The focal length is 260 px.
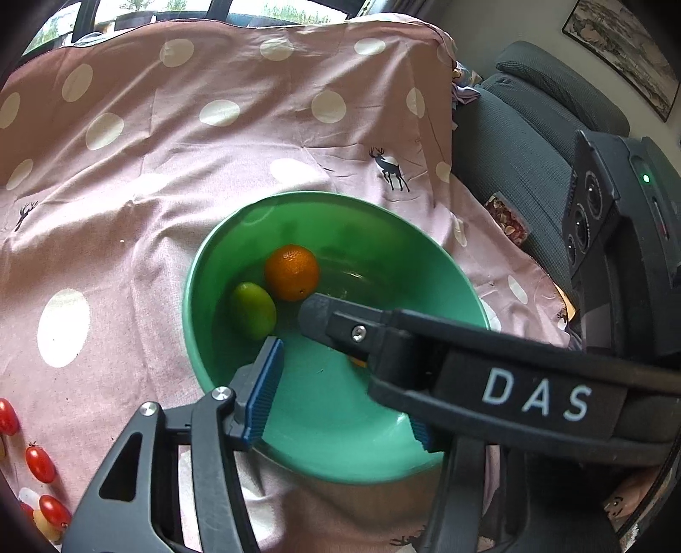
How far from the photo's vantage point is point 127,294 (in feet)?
0.505

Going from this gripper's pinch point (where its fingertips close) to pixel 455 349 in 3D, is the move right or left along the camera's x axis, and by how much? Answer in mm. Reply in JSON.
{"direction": "right", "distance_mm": 22}

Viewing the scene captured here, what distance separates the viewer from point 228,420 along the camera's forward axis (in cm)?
7.0

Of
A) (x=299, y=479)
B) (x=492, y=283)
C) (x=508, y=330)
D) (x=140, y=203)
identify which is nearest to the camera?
(x=299, y=479)

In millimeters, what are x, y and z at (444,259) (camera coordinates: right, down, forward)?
(89, -16, 213)

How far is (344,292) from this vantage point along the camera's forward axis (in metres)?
0.243

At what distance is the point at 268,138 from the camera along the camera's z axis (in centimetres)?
37.0

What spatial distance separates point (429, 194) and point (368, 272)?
0.317 m

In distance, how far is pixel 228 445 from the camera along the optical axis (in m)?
0.061

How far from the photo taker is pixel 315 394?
17.9cm

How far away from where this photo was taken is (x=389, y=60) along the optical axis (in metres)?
0.396

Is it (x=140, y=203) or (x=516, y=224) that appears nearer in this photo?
(x=140, y=203)

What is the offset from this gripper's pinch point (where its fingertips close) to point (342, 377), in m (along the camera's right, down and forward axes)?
(0.001, 0.043, 0.065)

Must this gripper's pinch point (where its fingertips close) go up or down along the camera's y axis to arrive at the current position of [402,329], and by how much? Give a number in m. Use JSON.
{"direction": "up", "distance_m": 0.024}

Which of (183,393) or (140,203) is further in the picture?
(140,203)

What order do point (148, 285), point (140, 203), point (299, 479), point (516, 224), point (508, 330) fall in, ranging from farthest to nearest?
point (516, 224) → point (508, 330) → point (140, 203) → point (148, 285) → point (299, 479)

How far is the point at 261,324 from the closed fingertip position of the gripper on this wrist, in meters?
0.069

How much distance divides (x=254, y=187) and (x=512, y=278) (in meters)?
0.512

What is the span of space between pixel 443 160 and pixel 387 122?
7.17 inches

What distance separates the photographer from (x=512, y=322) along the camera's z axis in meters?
0.360

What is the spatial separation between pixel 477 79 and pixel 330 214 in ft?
3.227

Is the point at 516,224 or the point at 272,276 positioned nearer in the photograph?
the point at 272,276

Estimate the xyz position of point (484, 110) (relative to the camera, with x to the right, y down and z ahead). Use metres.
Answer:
(0.418, -0.490, 0.560)

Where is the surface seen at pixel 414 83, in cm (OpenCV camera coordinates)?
(15.4, -41.0, 42.1)

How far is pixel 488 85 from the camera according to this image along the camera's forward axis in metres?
0.622

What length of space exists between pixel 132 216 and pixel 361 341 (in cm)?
23.2

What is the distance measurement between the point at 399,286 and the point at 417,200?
0.888 ft
